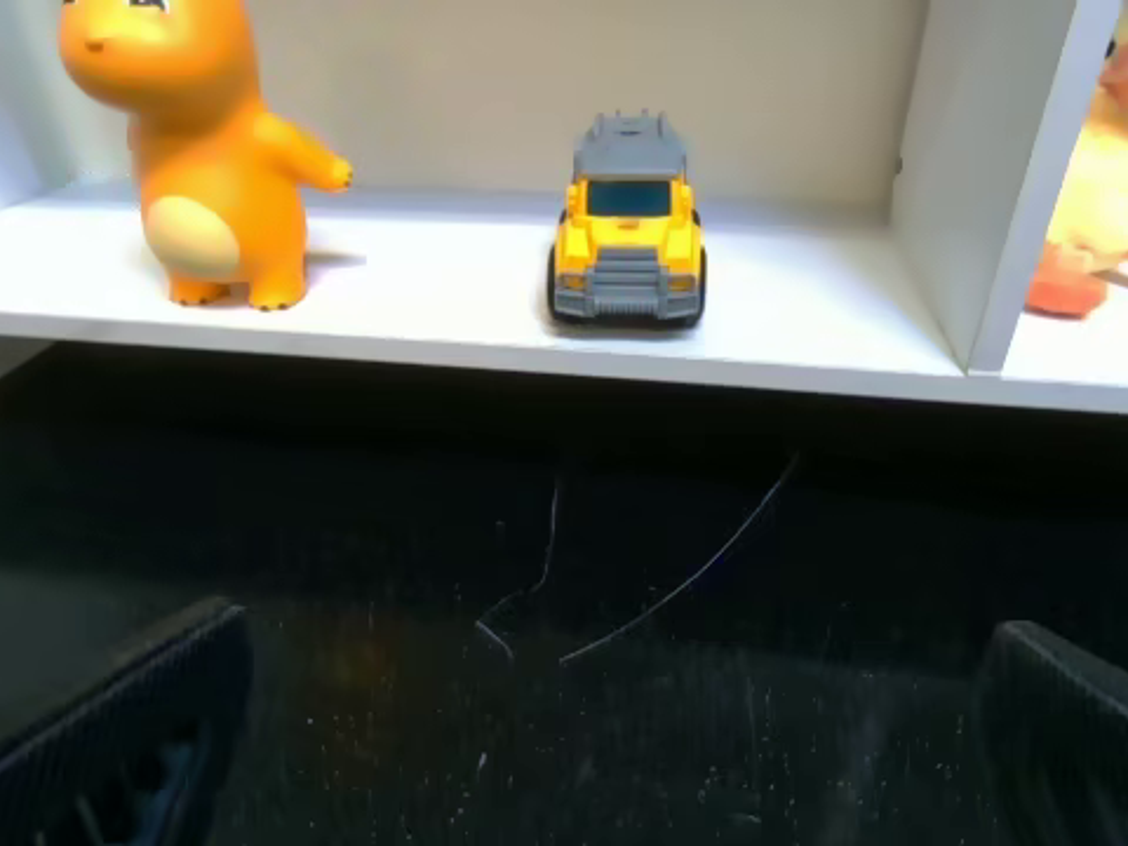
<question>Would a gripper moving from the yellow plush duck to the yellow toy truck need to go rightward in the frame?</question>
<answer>no</answer>
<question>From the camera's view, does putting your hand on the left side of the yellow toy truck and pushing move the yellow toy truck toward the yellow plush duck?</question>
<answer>yes</answer>
